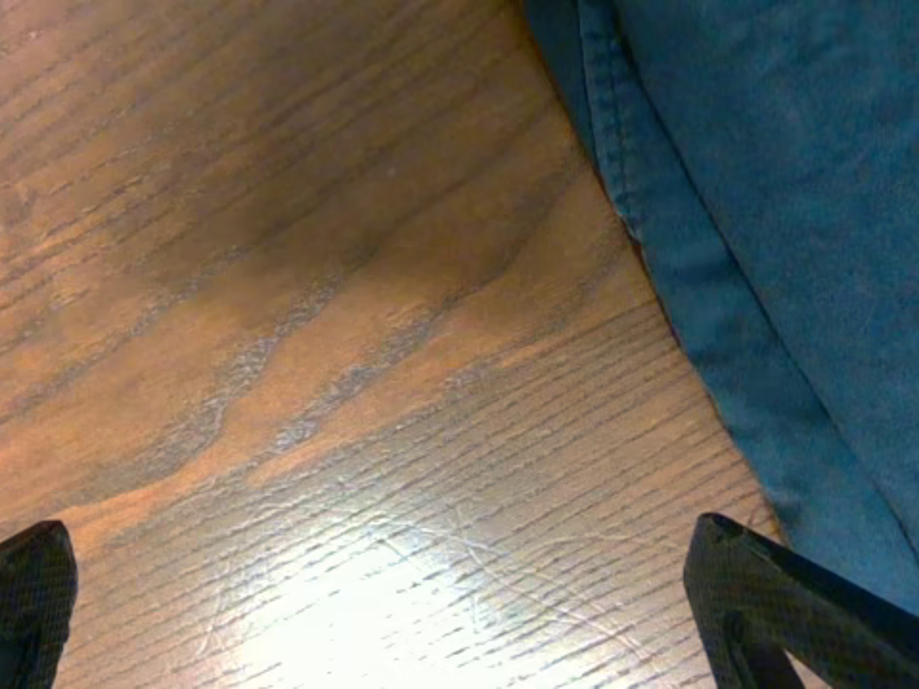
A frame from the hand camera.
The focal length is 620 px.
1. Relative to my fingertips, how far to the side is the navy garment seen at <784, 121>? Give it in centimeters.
right by 10.1
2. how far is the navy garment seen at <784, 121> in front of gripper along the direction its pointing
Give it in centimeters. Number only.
9.1
